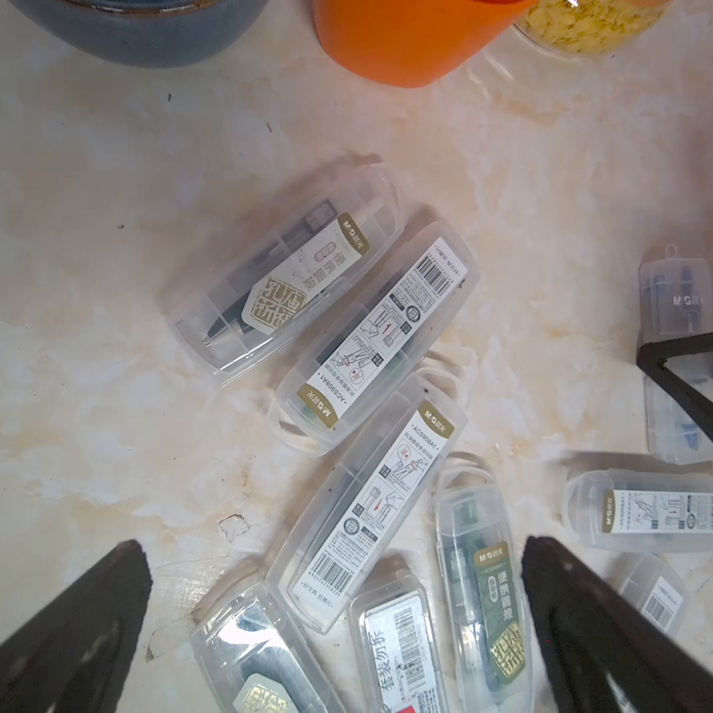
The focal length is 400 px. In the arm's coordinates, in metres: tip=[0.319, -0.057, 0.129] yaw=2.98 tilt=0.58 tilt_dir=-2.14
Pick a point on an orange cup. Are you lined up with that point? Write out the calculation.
Orange cup: at (400, 43)
Where the gripper would land: (275, 459)
Gap right in the image ≈ 0.051 m
Gap up in the image ≈ 0.185 m
Image right, in the arm's axes = (cos(yaw), sin(yaw)) = (cos(2.98), sin(2.98)) = (-0.987, 0.161)
Image up, in the arm's axes = (-sin(yaw), cos(yaw)) = (-0.161, -0.987)
Move = gap right × image right + gap up × image up = 0.051 × (-0.987, 0.161) + 0.185 × (-0.161, -0.987) = (-0.080, -0.174) m
Goal = tip + move = (0.319, -0.057) + (-0.080, -0.174) = (0.239, -0.231) m
Distance to move = √((-0.080)² + (-0.174)²) = 0.192 m
Lined up (within 0.02 m)? 0.192 ≥ 0.02, so no
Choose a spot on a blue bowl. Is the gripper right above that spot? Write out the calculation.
Blue bowl: at (142, 33)
Where the gripper would land: (275, 459)
Gap right in the image ≈ -0.056 m
Gap up in the image ≈ 0.159 m
Image right, in the arm's axes = (cos(yaw), sin(yaw)) = (cos(2.98), sin(2.98)) = (-0.987, 0.161)
Image up, in the arm's axes = (-sin(yaw), cos(yaw)) = (-0.161, -0.987)
Move = gap right × image right + gap up × image up = -0.056 × (-0.987, 0.161) + 0.159 × (-0.161, -0.987) = (0.030, -0.166) m
Goal = tip + move = (0.319, -0.057) + (0.030, -0.166) = (0.349, -0.223) m
Distance to move = √(0.030² + (-0.166)²) = 0.169 m
Lined up (within 0.02 m)? 0.169 ≥ 0.02, so no
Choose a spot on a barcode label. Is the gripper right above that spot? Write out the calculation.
Barcode label: at (431, 271)
Where the gripper would land: (275, 459)
Gap right in the image ≈ 0.079 m
Gap up in the image ≈ 0.093 m
Image right, in the arm's axes = (cos(yaw), sin(yaw)) = (cos(2.98), sin(2.98)) = (-0.987, 0.161)
Image up, in the arm's axes = (-sin(yaw), cos(yaw)) = (-0.161, -0.987)
Move = gap right × image right + gap up × image up = 0.079 × (-0.987, 0.161) + 0.093 × (-0.161, -0.987) = (-0.093, -0.079) m
Goal = tip + move = (0.319, -0.057) + (-0.093, -0.079) = (0.226, -0.136) m
Distance to move = √((-0.093)² + (-0.079)²) = 0.122 m
Lined up (within 0.02 m)? 0.122 ≥ 0.02, so no
